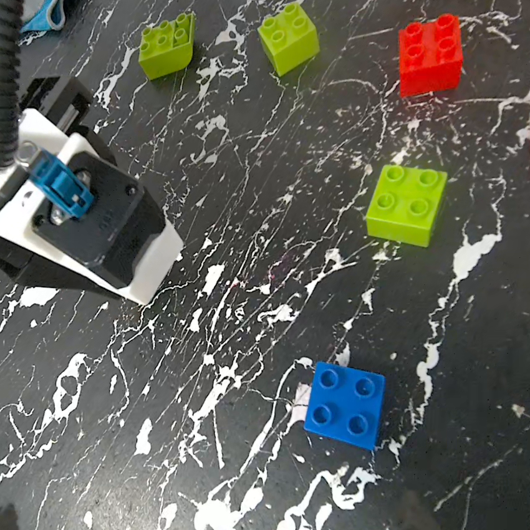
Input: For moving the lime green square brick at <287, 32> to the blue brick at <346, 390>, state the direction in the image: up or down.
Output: down
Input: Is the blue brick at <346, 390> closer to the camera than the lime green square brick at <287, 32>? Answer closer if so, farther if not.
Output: closer
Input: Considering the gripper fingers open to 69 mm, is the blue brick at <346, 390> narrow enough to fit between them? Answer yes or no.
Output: Yes.
